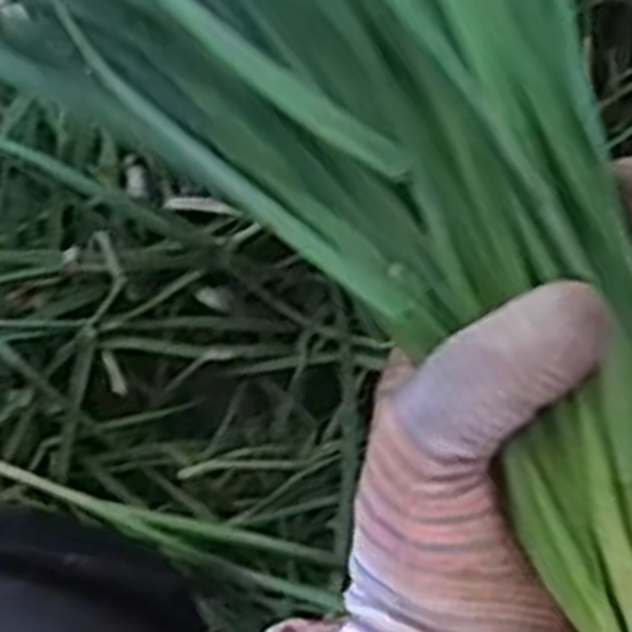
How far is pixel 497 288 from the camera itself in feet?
0.968

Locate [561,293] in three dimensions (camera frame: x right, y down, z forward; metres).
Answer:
(0.059, -0.005, 0.278)

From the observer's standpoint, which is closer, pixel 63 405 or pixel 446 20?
pixel 446 20

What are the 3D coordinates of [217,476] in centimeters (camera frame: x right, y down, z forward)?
(-6.3, 10.4, 77.8)

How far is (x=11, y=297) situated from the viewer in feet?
2.547

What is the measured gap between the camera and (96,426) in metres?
0.776

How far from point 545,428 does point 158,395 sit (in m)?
0.527

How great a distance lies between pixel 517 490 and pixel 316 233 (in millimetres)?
86

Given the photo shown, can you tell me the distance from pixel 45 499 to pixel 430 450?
0.533 m

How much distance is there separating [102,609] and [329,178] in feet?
0.552

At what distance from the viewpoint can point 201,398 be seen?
79.1 centimetres

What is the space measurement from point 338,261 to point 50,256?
18.56 inches

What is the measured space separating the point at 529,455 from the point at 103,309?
51.3 cm

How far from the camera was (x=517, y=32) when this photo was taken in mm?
308

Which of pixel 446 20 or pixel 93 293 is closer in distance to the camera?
pixel 446 20

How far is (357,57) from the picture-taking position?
32.0cm

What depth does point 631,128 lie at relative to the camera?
0.784 meters

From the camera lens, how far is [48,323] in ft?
2.515

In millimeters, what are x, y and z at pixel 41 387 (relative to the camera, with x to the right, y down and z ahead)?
(-171, 45, 763)

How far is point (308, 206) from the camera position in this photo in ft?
1.054
